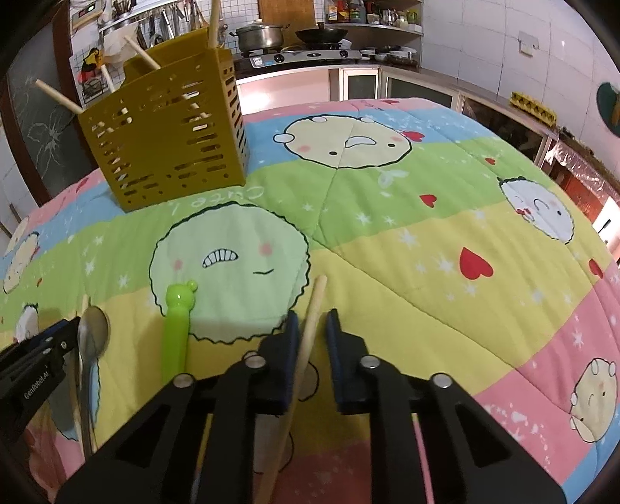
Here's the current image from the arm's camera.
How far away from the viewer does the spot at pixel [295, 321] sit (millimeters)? 109 mm
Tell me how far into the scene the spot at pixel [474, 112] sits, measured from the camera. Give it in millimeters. 879 mm
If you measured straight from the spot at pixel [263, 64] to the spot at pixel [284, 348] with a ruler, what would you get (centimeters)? 121.5 cm
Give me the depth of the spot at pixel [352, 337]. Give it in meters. 0.097 m
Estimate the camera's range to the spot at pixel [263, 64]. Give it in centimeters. 84.1 cm
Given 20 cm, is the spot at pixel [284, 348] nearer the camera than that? yes
